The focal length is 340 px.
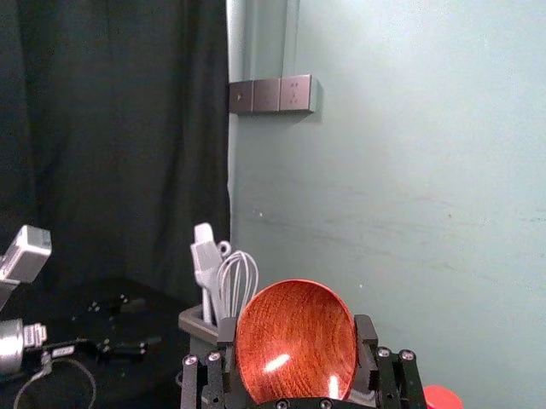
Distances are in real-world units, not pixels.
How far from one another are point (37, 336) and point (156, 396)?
18.3 centimetres

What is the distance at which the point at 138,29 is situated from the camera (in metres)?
0.81

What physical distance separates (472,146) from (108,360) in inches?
29.11

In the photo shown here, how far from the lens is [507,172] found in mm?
656

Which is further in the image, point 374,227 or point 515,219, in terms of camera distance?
point 374,227

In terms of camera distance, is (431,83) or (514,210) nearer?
(514,210)

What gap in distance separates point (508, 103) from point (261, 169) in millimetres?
595

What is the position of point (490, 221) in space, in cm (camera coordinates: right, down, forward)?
(44.5, 3.4, 67.9)

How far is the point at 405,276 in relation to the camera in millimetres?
780

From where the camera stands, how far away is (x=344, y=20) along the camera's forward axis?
0.80m

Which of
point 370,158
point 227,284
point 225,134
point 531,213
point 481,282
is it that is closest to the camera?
point 227,284

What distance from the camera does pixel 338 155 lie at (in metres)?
0.84

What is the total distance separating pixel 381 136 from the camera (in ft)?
2.56

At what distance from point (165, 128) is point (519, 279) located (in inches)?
34.91

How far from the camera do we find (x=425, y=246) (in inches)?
29.55

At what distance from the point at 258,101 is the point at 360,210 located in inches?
15.68

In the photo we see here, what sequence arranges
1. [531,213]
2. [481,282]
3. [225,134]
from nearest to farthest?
[531,213], [481,282], [225,134]

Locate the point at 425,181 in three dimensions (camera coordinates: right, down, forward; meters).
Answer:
(0.337, -0.054, 0.738)

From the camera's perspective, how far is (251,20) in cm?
95.0

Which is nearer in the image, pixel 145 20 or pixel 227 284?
pixel 227 284

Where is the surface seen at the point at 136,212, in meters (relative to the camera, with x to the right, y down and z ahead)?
(-0.362, 0.019, 0.889)

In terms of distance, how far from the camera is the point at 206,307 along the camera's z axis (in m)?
0.39

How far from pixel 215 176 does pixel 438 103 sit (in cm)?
60.4
